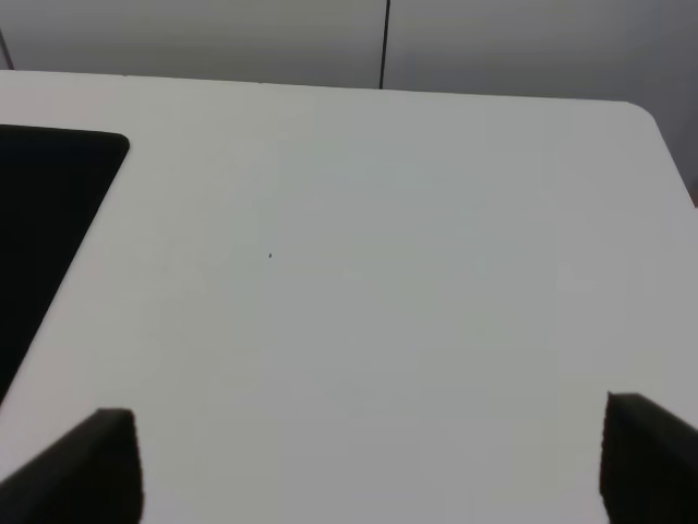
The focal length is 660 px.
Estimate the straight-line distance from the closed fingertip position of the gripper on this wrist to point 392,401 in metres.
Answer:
0.310

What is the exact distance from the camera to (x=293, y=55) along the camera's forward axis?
72.3cm

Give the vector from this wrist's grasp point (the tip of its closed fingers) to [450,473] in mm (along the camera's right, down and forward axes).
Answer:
(56, 94, 274)

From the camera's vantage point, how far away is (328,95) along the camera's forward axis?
0.645 metres

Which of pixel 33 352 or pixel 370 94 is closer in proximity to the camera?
pixel 33 352

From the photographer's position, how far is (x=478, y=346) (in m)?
0.457

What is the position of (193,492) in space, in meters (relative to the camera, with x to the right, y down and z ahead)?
(-0.089, 0.129, 0.377)

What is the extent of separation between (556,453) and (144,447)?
0.247m

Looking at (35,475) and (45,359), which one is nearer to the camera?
(35,475)

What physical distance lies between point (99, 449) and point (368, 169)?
487 mm

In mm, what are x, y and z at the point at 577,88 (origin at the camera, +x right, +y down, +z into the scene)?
(252, -194, 748)

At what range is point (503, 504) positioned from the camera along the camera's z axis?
0.384 metres

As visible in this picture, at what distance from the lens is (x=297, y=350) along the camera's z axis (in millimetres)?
445

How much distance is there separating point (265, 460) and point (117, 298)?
16.2 cm

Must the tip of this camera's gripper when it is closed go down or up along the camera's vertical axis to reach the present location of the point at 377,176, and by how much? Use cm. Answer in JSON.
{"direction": "up", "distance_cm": 10.4}

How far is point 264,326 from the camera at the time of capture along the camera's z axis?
45.6cm

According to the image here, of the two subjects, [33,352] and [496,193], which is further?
[496,193]

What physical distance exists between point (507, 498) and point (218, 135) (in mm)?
384

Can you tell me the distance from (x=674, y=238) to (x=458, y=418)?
25.9 cm

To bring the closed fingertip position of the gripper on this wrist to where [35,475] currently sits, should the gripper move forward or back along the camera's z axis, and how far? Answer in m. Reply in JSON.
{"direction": "back", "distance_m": 0.027}

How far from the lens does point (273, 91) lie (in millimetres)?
644

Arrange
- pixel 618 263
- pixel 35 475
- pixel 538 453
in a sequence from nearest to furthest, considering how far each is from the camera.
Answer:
pixel 35 475, pixel 538 453, pixel 618 263

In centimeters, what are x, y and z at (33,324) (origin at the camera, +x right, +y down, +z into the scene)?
(-21.1, 4.1, 44.6)

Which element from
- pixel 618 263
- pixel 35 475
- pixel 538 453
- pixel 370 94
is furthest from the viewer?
pixel 370 94

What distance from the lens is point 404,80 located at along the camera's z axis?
2.433 ft

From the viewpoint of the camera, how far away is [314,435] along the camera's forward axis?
404mm

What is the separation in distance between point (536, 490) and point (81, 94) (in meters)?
0.513
